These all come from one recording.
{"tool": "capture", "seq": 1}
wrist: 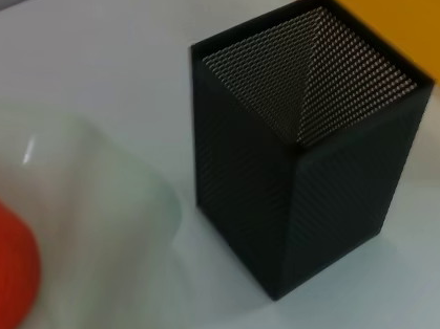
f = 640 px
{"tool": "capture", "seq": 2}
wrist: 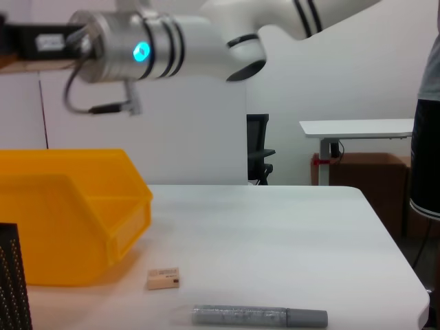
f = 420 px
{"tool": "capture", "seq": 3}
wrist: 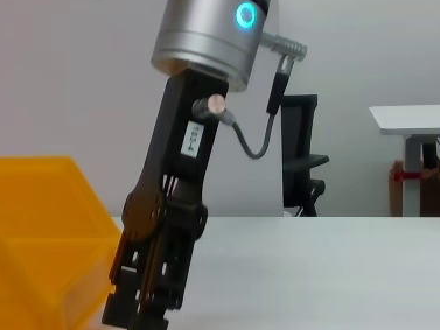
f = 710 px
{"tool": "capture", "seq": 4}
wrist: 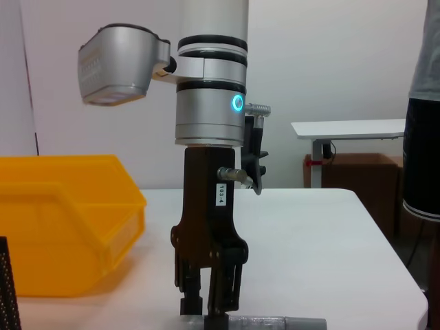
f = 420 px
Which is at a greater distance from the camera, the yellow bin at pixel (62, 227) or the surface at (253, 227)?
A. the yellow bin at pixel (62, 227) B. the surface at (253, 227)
B
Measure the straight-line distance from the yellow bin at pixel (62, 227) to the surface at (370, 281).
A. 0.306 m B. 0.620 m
A
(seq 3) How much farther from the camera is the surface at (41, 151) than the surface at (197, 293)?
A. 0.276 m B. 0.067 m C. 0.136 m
A
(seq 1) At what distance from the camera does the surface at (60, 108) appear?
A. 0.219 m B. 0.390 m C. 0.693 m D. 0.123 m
B
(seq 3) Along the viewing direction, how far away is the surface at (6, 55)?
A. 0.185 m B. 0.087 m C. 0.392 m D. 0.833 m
D
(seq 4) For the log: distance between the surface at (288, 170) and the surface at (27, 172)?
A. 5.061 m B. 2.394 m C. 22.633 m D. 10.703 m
B
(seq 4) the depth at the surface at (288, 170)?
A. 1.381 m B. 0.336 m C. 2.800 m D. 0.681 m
C
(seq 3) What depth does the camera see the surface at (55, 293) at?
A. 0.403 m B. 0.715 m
A
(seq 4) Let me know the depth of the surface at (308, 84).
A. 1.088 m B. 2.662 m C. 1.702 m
B
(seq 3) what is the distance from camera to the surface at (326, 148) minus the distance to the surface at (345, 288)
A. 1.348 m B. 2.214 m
B
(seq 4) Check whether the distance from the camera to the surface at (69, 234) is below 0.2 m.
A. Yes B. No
B
